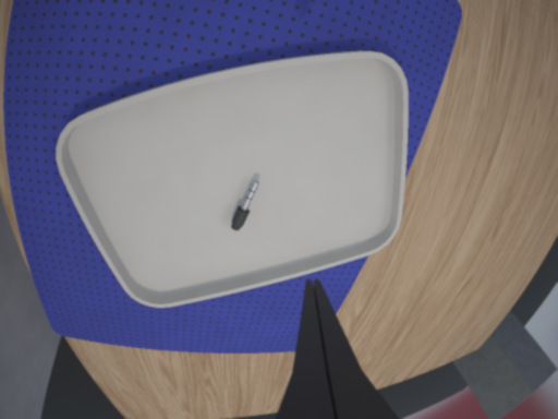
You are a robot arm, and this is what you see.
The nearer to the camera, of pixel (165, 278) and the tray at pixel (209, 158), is the tray at pixel (209, 158).
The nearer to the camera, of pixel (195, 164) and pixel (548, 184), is pixel (195, 164).
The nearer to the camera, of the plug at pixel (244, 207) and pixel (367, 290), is the plug at pixel (244, 207).
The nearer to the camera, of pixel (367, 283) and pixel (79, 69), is pixel (79, 69).
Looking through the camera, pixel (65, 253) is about 251 mm away.
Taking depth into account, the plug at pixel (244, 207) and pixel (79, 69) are 190 mm apart.
